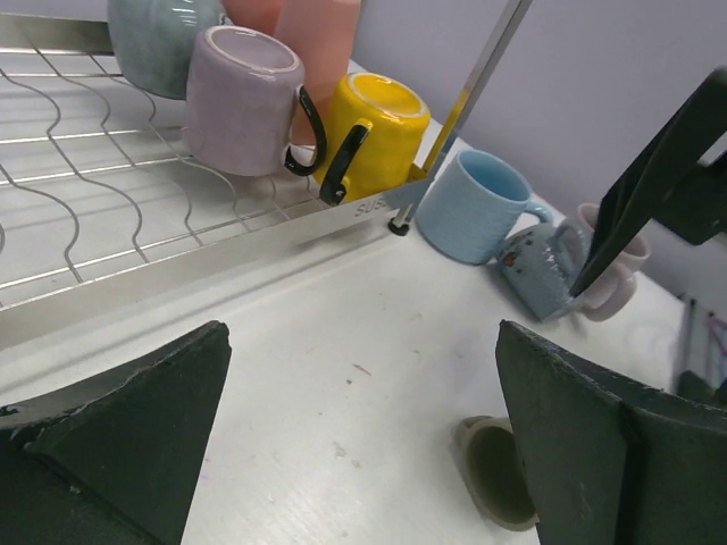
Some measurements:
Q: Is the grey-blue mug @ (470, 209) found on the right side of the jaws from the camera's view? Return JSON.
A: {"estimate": true}
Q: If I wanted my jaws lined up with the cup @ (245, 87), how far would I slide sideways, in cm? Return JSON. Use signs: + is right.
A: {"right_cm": -8.7}
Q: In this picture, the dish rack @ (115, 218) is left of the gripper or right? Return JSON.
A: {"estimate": "left"}
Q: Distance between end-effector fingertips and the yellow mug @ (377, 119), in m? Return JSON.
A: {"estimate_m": 0.236}
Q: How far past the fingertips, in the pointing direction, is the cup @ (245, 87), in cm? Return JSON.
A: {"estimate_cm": 22.3}
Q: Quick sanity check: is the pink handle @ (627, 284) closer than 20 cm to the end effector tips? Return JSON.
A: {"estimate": false}
